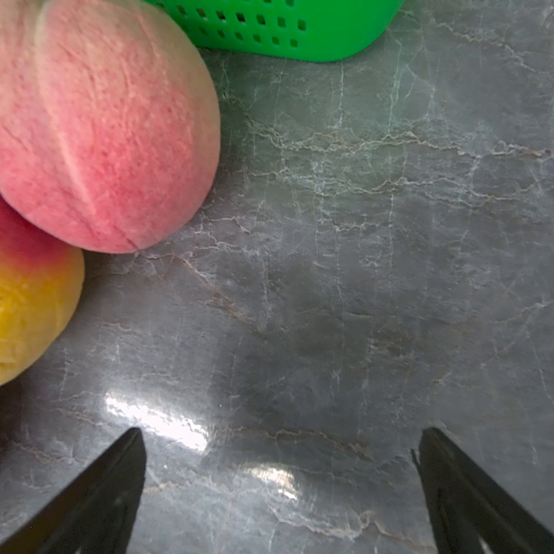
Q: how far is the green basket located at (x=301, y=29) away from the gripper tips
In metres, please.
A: 0.136 metres
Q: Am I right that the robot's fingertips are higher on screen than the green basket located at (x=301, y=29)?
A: no
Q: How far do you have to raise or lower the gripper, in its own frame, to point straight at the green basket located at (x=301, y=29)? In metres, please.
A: up 0.111 metres
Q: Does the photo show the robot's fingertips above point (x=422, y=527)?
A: yes
